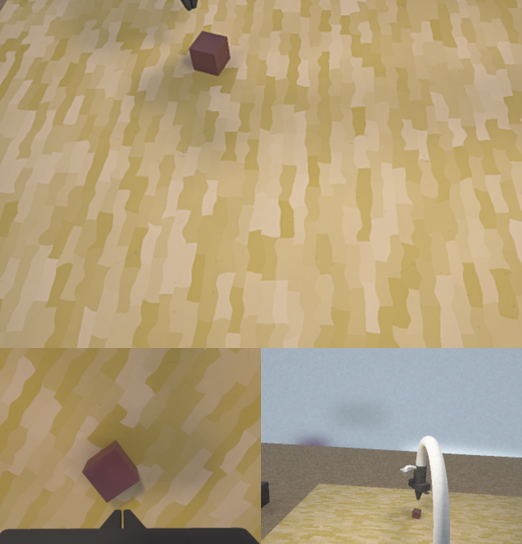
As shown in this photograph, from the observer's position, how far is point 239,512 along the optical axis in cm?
24.3

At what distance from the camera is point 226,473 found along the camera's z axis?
0.765 feet

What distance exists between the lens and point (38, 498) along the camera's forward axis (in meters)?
0.231

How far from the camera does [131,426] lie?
21.9 cm

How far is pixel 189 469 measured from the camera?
0.757 ft

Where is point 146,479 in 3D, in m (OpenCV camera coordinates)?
(0.015, 0.034, 0.231)

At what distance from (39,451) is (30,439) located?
0.015 m

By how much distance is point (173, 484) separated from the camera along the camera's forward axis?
0.765ft

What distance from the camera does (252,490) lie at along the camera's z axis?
23.8cm

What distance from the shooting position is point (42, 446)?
219 mm

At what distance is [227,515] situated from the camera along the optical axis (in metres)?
0.243

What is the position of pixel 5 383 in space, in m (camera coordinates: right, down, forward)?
(-0.115, -0.058, 0.205)

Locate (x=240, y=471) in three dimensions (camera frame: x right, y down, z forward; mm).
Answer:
(106, 24, 233)
